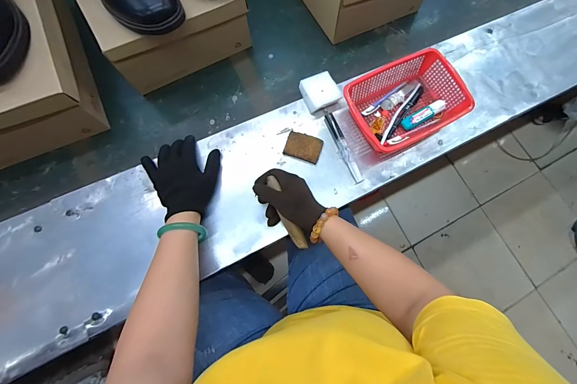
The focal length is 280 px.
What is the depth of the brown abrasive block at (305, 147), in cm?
53.9
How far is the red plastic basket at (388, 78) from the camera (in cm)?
55.7
